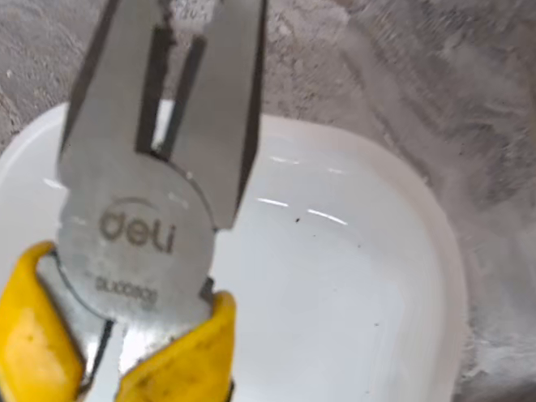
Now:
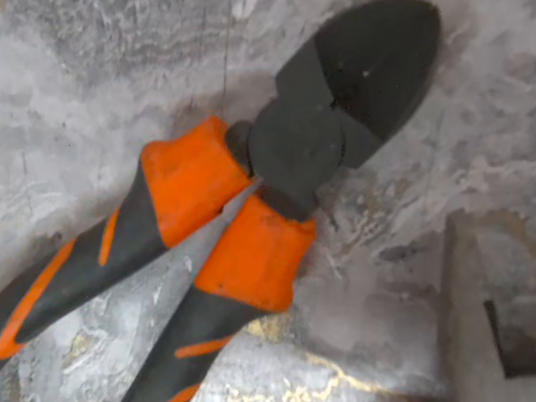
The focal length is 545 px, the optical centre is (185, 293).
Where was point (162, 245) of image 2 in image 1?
out of view
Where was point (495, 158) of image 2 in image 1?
out of view
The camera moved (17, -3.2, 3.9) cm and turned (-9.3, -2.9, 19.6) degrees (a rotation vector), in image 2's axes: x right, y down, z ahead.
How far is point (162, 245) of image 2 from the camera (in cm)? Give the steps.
Same point in image 1: out of view, so can't triangulate
Estimated depth ≈ 11.8 cm
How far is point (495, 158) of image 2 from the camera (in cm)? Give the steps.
Same point in image 1: out of view, so can't triangulate
Estimated depth ≈ 10.6 cm
